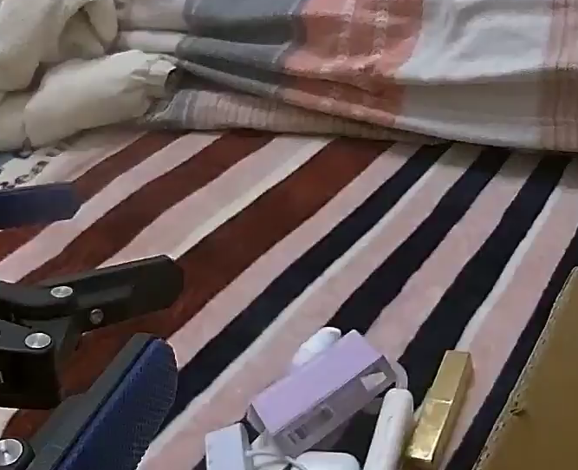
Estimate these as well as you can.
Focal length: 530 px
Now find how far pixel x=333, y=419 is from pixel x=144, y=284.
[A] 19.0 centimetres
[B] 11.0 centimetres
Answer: A
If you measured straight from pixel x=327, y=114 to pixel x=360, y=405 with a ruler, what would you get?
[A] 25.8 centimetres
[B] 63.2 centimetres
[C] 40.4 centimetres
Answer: C
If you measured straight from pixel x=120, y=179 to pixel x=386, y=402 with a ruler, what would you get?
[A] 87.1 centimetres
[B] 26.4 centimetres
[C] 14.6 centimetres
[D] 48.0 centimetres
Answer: D
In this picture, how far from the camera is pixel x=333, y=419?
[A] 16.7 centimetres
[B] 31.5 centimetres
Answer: B
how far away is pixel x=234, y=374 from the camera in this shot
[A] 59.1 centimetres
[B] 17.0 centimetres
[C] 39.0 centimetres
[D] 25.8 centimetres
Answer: C
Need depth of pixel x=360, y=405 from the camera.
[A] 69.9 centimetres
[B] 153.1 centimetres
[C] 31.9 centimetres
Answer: C
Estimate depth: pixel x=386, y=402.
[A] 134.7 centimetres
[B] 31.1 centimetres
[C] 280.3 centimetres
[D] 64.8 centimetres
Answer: B
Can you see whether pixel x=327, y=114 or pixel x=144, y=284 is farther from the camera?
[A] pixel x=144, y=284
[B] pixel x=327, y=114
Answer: B
